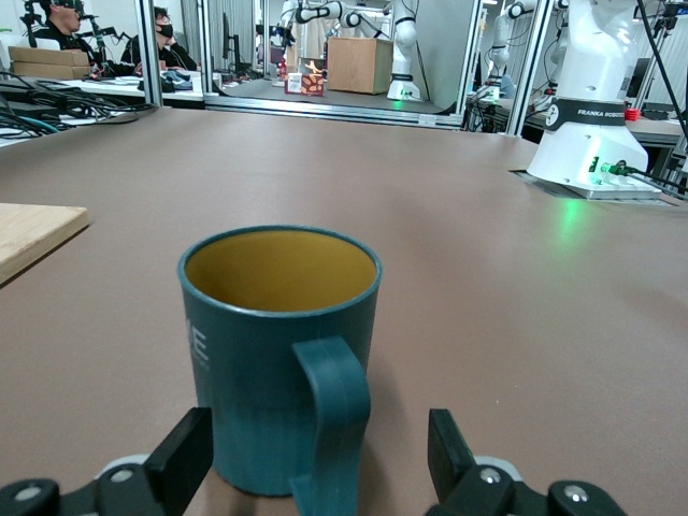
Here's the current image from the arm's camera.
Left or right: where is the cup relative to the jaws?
Left

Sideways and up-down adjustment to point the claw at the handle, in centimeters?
Right 0.7 cm / up 1.9 cm

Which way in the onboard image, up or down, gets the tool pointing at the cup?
Up

